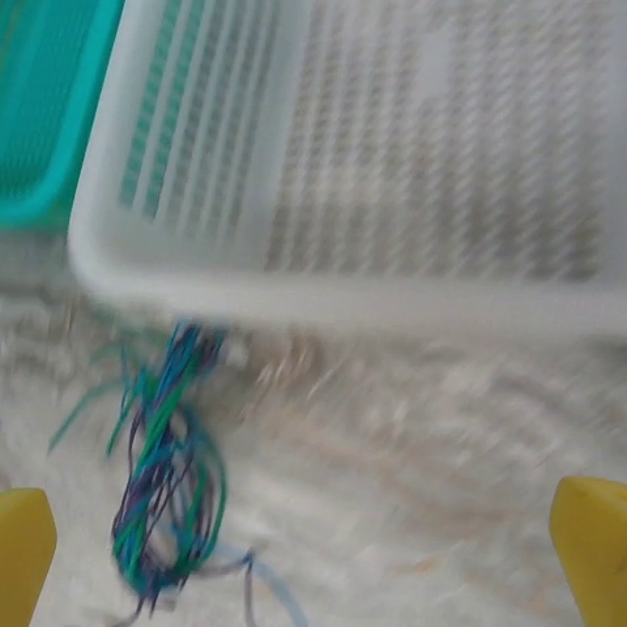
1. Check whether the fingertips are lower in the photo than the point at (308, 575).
No.
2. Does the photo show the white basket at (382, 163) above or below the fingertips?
Above.
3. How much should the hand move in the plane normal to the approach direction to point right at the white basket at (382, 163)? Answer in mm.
48 millimeters right, then 26 millimeters up.
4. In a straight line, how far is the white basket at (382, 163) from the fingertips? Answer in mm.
232 millimeters.
